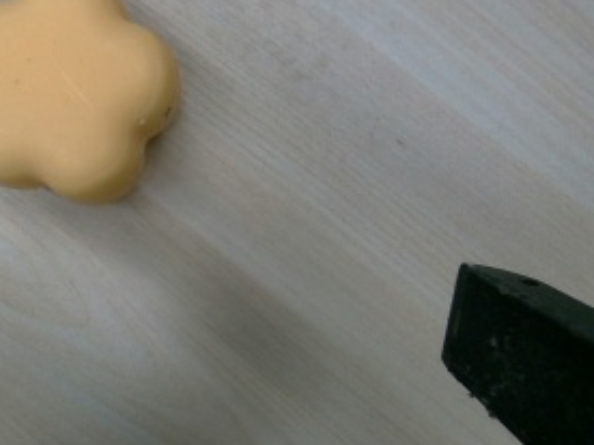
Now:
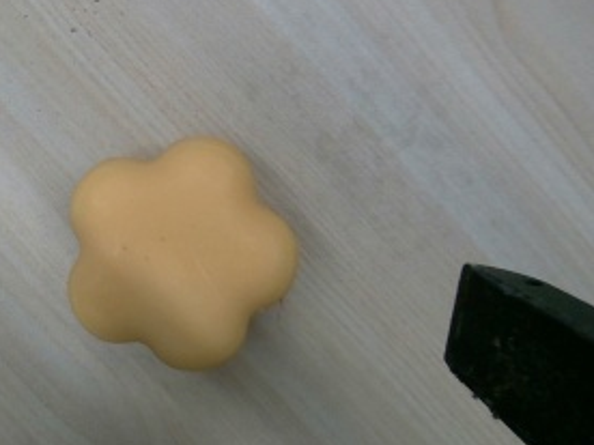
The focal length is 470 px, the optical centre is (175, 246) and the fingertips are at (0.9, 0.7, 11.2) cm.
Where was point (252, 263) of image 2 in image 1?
[118, 68]
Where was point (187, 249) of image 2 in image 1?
[53, 65]
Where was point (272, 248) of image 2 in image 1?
[135, 49]
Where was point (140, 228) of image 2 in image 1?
[7, 54]
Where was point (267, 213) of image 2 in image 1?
[128, 23]
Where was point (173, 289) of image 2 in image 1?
[46, 107]
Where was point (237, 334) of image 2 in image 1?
[119, 144]
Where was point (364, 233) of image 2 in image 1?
[262, 60]
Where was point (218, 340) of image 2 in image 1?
[99, 153]
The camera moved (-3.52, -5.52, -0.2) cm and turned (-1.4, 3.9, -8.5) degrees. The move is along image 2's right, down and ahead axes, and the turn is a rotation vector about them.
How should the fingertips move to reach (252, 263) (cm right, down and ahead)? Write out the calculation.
Same point in image 1: (118, 68)
Lens distortion: small
With the camera's turn undone = (118, 68) rotated by (1.4, -3.9, 8.5) degrees = (113, 44)
Disparity in y = 44 - 263 = -219 px
Pixels from centre = 44 - 246 = -202 px
Depth = (focal length × move down - pixels from centre × move ahead) / disparity = (470 × (-5.52) - (-202) × (-0.2)) / (-219) = (-2594.4 - 40.4) / (-219) = -2634.8 / (-219) = 12.0 cm
Right of the camera = (x - centre x) × depth / focal length = (252 - 175) × 12.0 / 470 = 2.0 cm
Down from the camera = (y - centre y) × depth / focal length = (263 - 246) × 12.0 / 470 = 0.4 cm
Offset = (right, down, depth) - fingertips = (2.0, 0.4, 12.0) - (0.9, 0.7, 11.2) = (1.1, -0.3, 0.8) cm
If I closed now, would that point be between the fingertips? maybe
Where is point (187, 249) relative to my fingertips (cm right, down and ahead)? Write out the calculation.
Same point in image 1: (53, 65)
Lens distortion: small
With the camera's turn undone = (53, 65) rotated by (1.4, -3.9, 8.5) degrees = (47, 29)
Disparity in y = 29 - 249 = -220 px
Pixels from centre = 29 - 246 = -217 px
Depth = (focal length × move down - pixels from centre × move ahead) / disparity = (470 × (-5.52) - (-217) × (-0.2)) / (-220) = (-2594.4 - 43.4) / (-220) = -2637.8 / (-220) = 12.0 cm
Right of the camera = (x - centre x) × depth / focal length = (187 - 175) × 12.0 / 470 = 0.3 cm
Down from the camera = (y - centre y) × depth / focal length = (249 - 246) × 12.0 / 470 = 0.1 cm
Offset = (right, down, depth) - fingertips = (0.3, 0.1, 12.0) - (0.9, 0.7, 11.2) = (-0.6, -0.6, 0.8) cm
If I closed now, would that point be between the fingertips? maybe
